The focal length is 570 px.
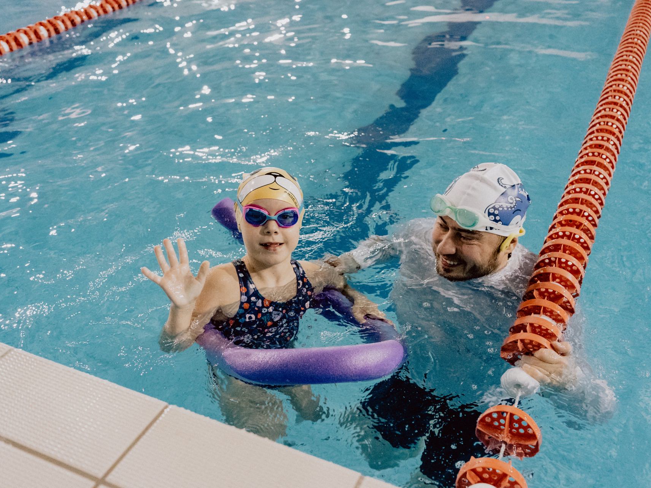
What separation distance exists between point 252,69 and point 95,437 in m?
6.18

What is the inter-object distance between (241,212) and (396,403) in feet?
4.23

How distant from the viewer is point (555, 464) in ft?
10.3

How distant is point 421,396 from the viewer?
9.76 feet

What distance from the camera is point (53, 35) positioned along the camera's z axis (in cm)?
859

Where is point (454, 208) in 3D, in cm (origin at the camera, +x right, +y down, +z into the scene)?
(63, -17, 283)

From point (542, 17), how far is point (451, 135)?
4048mm

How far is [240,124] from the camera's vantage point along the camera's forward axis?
6365 millimetres

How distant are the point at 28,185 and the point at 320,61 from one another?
4.05 metres

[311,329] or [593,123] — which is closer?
[311,329]

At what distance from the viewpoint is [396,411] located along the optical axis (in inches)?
116

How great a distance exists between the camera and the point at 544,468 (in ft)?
10.2

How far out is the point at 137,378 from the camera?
368 centimetres

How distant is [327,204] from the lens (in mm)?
5250

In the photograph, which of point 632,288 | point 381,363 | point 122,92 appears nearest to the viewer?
point 381,363

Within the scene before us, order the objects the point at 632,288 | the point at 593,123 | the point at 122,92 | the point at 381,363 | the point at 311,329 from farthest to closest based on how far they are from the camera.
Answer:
the point at 122,92 → the point at 593,123 → the point at 632,288 → the point at 311,329 → the point at 381,363

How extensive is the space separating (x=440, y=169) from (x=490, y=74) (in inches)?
94.2

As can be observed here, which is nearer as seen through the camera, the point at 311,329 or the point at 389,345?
the point at 389,345

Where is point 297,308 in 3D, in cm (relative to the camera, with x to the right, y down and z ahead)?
(-16, 36, 326)

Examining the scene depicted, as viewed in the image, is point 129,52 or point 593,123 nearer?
point 593,123

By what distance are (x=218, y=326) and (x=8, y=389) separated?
3.55 ft

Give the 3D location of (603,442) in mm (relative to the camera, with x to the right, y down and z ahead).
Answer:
(1586, 1136, 3272)

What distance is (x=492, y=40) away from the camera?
327 inches
